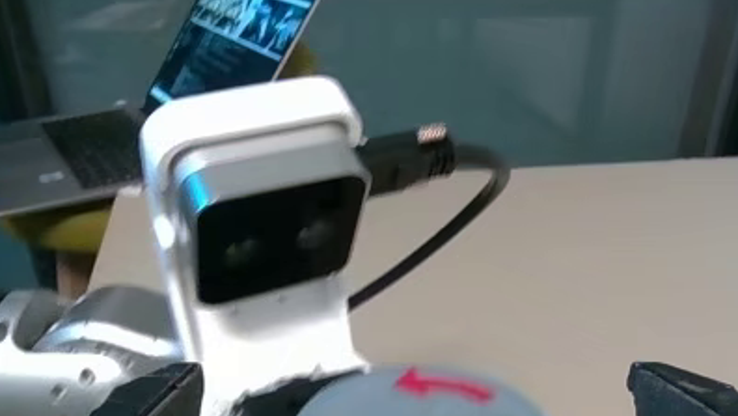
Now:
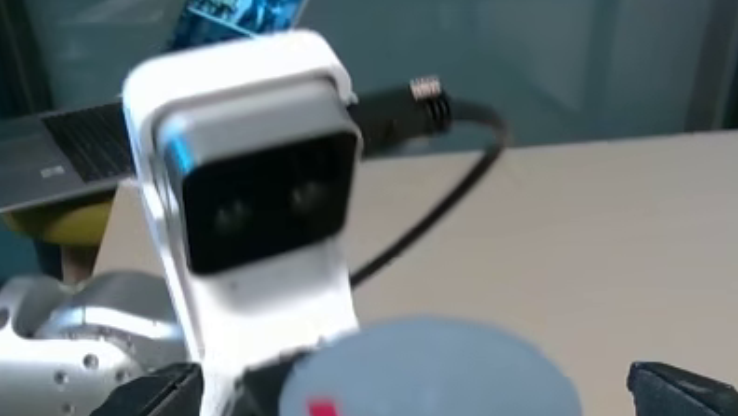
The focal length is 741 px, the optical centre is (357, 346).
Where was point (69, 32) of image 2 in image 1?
[70, 37]
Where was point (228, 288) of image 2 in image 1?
[232, 314]
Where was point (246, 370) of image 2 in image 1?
[245, 395]
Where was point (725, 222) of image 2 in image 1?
[719, 249]
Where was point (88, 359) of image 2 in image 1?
[85, 374]
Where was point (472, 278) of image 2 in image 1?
[468, 299]
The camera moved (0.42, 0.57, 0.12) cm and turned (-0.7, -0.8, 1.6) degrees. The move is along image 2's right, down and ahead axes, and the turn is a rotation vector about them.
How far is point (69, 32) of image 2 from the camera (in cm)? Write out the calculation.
In image 1: (70, 37)
Lens distortion: small
Without the rotation = (70, 37) rotated by (0.7, 0.8, -1.6) degrees = (72, 36)
Shift in y = 36 - 32 = 4 px, too small to triangulate
Depth: about 118.0 cm
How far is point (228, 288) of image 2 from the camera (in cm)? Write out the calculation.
In image 1: (232, 314)
Lens distortion: small
Without the rotation = (232, 314) rotated by (0.7, 0.8, -1.6) degrees = (242, 308)
Shift in y = 308 - 288 = 20 px
Pixels from centre = 308 - 346 = -38 px
Depth = (focal length * move down - pixels from centre * move ahead) / shift = (741 * 0.57 - (-38) * 0.12) / 20 = (422.37 - (-4.56)) / 20 = 426.93 / 20 = 21.3 cm
